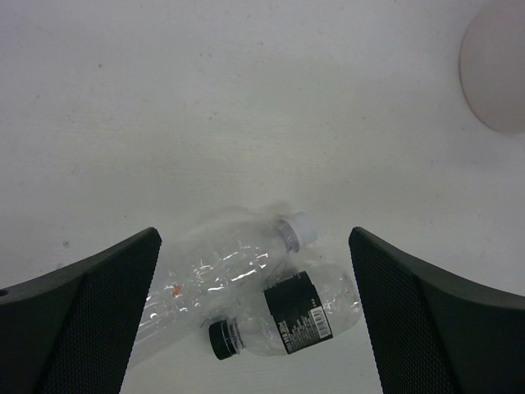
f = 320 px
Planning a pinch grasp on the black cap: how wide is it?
0.017m
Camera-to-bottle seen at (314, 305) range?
0.264m
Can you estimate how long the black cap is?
0.030m
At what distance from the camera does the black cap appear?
0.275m
